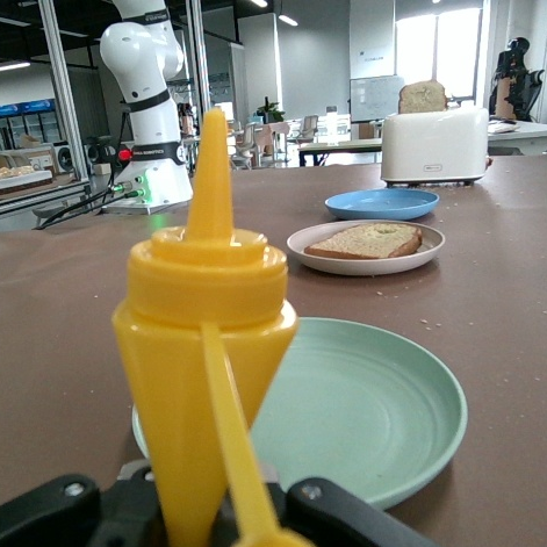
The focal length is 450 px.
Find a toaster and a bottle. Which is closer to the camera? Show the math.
Toaster: pixel (427, 145), depth ~ 101.5 cm
Bottle: pixel (206, 270), depth ~ 9.0 cm
Comparison: 9.0 < 101.5
Closer: bottle
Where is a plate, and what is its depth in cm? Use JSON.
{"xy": [364, 411], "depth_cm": 28.3}
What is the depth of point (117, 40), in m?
0.91
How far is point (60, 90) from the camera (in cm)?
187.2
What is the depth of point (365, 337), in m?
0.34
